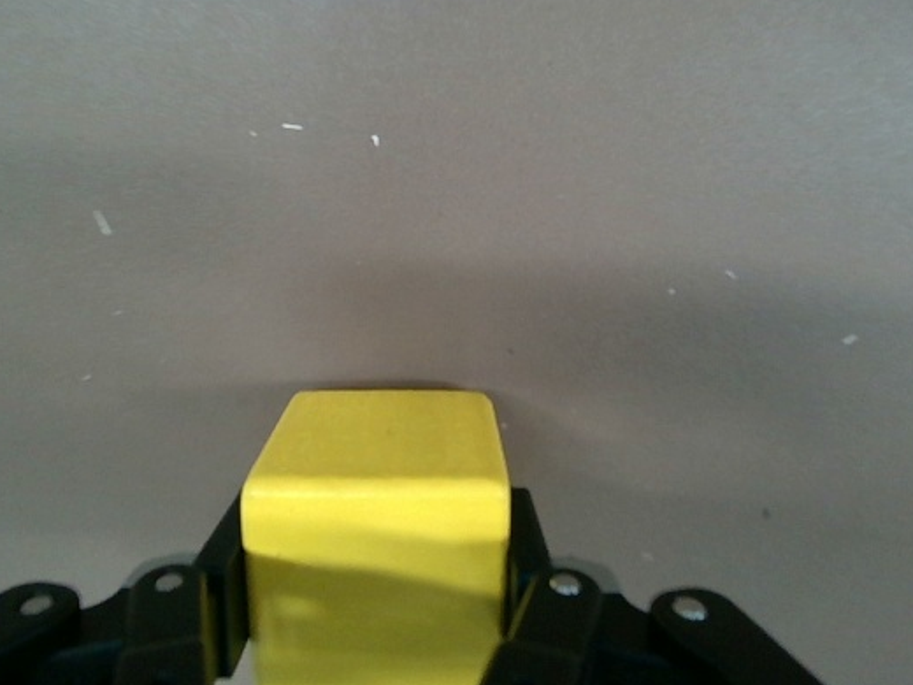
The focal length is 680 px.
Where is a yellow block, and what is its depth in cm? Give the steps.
Pixel: (378, 490)
Edge pixels: (244, 543), (506, 543)
Apparent span = 506 − 244 = 262 px
Actual span ≈ 4.8 cm
Distance = focal length × actual span ÷ apparent span = 680 × 4.8 ÷ 262 = 12.5 cm
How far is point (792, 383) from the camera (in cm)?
17.4
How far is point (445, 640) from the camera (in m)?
0.128
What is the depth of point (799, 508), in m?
0.182
